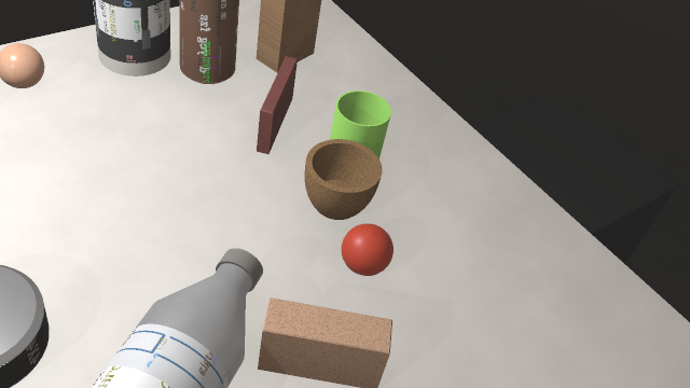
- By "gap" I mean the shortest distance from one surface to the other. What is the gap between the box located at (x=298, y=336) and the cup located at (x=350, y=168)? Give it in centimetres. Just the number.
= 11.1
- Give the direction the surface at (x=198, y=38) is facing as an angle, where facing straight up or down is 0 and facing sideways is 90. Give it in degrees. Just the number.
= 90
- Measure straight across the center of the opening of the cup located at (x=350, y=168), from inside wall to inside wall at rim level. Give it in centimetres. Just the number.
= 5.2
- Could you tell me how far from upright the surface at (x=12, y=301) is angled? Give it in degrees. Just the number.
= 90
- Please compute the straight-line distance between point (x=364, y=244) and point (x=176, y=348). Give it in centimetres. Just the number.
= 17.1
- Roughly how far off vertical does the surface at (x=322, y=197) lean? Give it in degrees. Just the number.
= 6
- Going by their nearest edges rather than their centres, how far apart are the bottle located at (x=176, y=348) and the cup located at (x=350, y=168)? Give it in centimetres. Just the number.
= 9.0
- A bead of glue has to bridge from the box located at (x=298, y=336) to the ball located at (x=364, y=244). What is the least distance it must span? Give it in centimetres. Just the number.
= 6.0
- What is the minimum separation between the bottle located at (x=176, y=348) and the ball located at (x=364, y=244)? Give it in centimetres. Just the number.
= 6.9
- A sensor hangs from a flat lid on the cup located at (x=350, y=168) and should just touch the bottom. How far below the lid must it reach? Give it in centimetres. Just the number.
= 3.6
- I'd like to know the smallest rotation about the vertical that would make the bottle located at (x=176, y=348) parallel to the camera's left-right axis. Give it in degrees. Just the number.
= 69
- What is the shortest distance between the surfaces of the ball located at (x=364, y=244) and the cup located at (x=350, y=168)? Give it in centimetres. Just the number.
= 1.9
